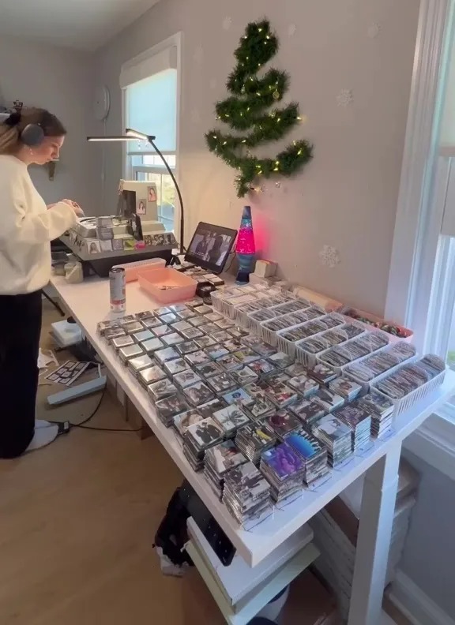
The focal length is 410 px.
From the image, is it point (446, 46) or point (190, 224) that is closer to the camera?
point (446, 46)

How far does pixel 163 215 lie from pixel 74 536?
1978 millimetres

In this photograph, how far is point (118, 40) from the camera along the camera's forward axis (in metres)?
2.97

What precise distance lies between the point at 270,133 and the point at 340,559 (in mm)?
1473

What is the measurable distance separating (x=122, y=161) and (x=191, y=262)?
1665mm

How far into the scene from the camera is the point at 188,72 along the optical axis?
6.99 feet

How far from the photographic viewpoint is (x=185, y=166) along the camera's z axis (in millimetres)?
2297

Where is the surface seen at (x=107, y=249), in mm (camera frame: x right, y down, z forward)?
(-516, -269, 1756)

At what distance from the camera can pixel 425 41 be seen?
3.49ft

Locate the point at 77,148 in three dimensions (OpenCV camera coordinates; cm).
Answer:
(-134, -146, 366)

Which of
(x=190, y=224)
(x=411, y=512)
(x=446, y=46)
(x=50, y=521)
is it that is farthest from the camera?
(x=190, y=224)

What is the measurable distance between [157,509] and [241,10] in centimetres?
206

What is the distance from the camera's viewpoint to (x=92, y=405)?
2.23 meters

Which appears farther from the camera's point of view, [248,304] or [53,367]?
[53,367]

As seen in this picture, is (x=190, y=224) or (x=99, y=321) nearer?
(x=99, y=321)

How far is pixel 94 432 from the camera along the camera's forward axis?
6.61ft

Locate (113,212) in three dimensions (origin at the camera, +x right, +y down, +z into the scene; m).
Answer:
(-0.99, -0.87, 3.55)

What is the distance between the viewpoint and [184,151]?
2281 millimetres

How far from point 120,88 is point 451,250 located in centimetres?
277

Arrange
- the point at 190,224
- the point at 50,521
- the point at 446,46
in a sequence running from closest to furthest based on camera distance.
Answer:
the point at 446,46 < the point at 50,521 < the point at 190,224

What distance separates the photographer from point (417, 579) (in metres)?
1.30

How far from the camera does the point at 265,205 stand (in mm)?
1742

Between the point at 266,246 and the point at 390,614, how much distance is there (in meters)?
1.39
